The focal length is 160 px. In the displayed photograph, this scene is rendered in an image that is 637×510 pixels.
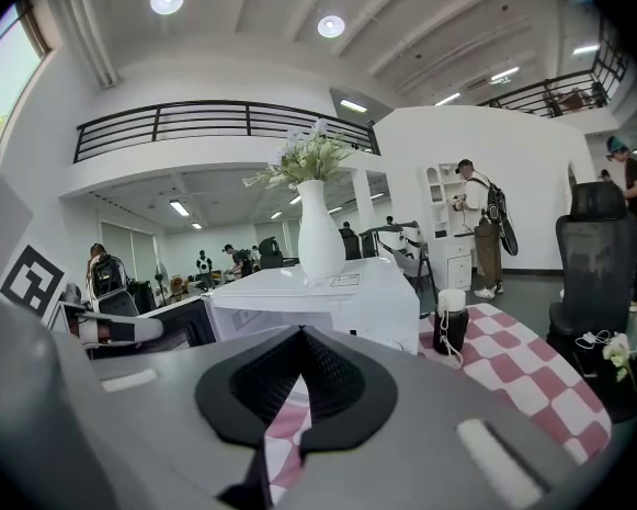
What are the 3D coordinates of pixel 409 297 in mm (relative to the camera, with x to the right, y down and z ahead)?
(110, 52, 186)

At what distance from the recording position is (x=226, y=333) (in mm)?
370

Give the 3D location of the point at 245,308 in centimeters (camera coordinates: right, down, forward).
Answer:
(-14.4, 10.8, 30.2)

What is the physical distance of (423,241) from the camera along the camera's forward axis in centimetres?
260.3

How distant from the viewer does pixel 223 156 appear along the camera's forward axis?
1.93 meters

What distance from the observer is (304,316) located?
56.8 cm

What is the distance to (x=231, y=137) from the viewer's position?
1.94 m

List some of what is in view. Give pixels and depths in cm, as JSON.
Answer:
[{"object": "microwave", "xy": [318, 292], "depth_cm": 25.7}]

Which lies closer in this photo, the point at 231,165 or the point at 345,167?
the point at 231,165

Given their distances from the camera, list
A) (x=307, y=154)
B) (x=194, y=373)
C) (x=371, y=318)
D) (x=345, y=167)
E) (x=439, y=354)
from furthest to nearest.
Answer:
(x=345, y=167) > (x=439, y=354) > (x=307, y=154) > (x=371, y=318) > (x=194, y=373)

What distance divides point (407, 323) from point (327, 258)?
181 mm

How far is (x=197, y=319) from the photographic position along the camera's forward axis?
29.9cm

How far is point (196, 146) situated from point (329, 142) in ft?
8.48

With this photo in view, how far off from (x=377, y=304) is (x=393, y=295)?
0.02 m

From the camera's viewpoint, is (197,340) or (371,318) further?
(197,340)

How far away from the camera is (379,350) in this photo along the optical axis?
7.7 cm

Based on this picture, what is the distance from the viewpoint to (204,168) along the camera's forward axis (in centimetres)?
195.8

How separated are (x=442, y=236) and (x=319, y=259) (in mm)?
2715
